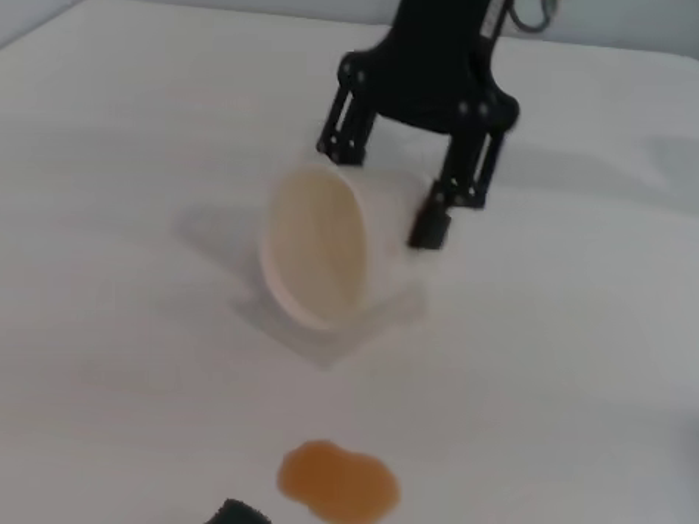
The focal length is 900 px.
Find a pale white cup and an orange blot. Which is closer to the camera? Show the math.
Pale white cup: at (336, 257), depth ≈ 42.7 cm
Orange blot: at (350, 487), depth ≈ 35.0 cm
Compare the depths: 35.0 < 42.7
Closer: orange blot
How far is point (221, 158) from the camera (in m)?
0.60
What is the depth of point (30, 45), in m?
0.79
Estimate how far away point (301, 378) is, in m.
0.41
